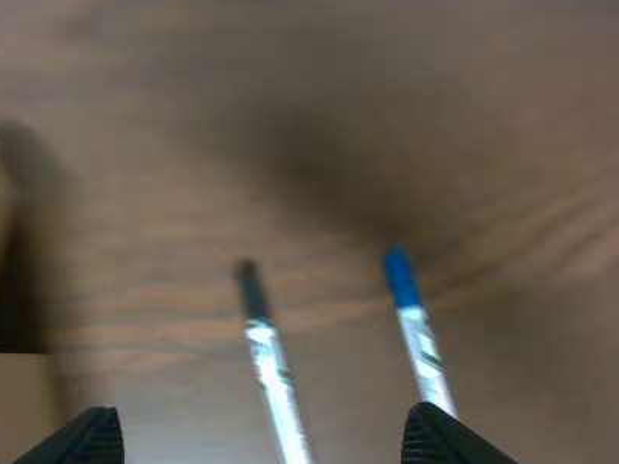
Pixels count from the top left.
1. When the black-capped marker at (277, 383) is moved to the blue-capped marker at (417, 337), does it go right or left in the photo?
Right.
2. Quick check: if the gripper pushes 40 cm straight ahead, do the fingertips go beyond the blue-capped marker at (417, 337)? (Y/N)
Y.
